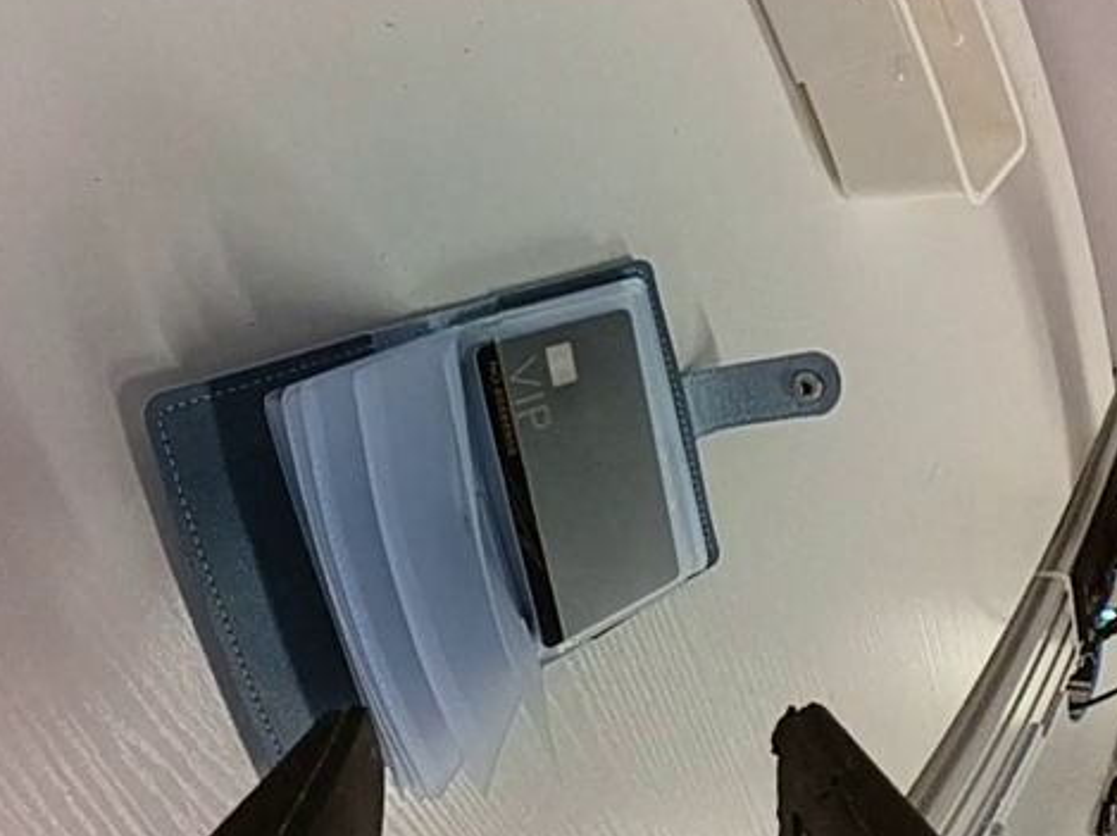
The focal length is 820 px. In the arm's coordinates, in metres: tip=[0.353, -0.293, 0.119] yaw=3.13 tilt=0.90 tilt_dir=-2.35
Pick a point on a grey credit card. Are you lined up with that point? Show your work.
Grey credit card: pixel (579, 456)
Going straight down, the gripper lands at: (285, 621)
Gap right in the picture ≈ 0.085 m
Gap up in the picture ≈ 0.040 m
Picture right, in the arm's axes = (cos(yaw), sin(yaw)) = (cos(3.13), sin(3.13)) = (-1.000, 0.012)
Picture up, in the arm's axes = (-sin(yaw), cos(yaw)) = (-0.012, -1.000)
Move = gap right · picture right + gap up · picture up = 0.085 · (-1.000, 0.012) + 0.040 · (-0.012, -1.000) = (-0.085, -0.039) m
Target = tip + move = (0.353, -0.293) + (-0.085, -0.039) = (0.268, -0.332) m
Length of the move = √((-0.085)² + (-0.039)²) = 0.094 m
Lined up (within 0.02 m)? 0.094 ≥ 0.02, so no
